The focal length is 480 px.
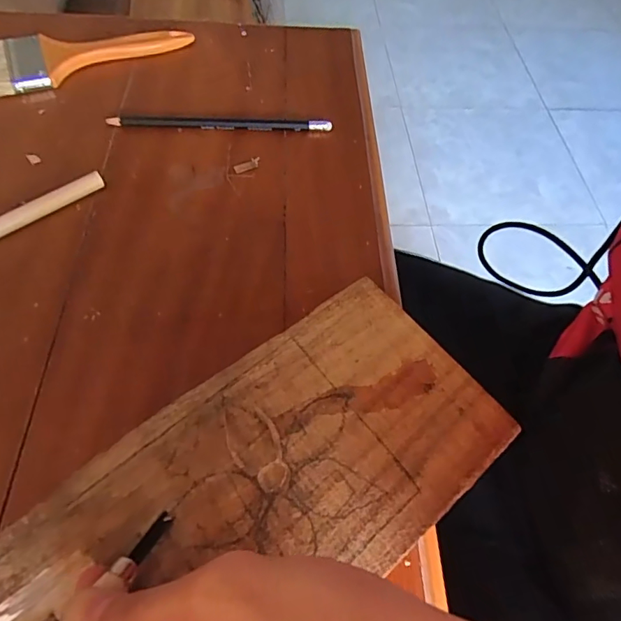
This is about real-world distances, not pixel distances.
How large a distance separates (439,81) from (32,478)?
1709 mm

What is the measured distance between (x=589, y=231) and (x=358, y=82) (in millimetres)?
1076

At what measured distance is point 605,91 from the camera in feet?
5.233

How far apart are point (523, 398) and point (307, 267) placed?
0.666 ft

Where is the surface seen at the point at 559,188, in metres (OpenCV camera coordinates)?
(0.711, -0.348, 1.336)

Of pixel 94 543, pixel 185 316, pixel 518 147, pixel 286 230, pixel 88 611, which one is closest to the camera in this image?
pixel 88 611

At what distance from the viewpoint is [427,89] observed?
1577mm

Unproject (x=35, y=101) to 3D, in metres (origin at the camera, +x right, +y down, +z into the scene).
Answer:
(-0.227, -0.175, 0.398)

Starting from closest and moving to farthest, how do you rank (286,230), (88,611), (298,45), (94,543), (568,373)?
(88,611), (94,543), (286,230), (568,373), (298,45)

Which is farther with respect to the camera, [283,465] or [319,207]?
[319,207]

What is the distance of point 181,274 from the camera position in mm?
312

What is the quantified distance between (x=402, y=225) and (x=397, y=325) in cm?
105.1

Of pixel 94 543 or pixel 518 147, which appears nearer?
pixel 94 543

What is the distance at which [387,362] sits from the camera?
0.243 m

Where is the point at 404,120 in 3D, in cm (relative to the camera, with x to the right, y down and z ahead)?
(29.6, -59.6, 146.8)

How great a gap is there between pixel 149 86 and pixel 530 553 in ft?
1.530

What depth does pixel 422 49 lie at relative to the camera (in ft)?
5.452

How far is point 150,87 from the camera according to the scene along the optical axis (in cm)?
41.1

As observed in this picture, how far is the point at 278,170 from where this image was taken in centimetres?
36.2

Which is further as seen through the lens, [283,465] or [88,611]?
[283,465]

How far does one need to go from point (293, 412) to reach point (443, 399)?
73mm

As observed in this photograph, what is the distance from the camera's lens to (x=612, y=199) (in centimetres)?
131.2

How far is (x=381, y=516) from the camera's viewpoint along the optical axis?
8.20 inches
